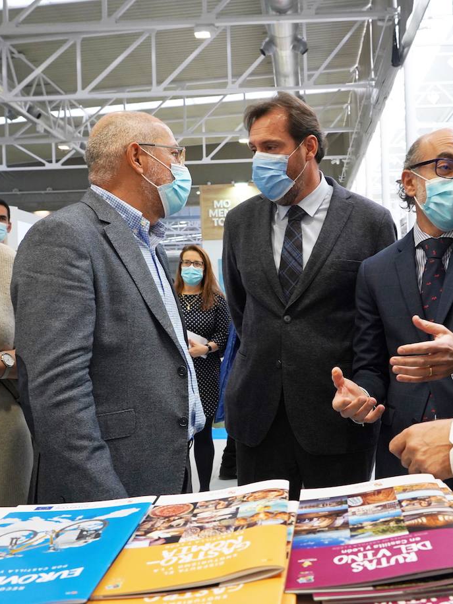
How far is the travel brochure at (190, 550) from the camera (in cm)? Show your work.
Edges: (94, 590), (288, 555)
True span ≈ 27.9 cm
Apparent span = √((288 - 94)² + (590 - 555)²) = 197 px
Focal length ≈ 650 px
Distance from the camera = focal length · true span / apparent span = 650 · 27.9 / 197 = 92.1 cm
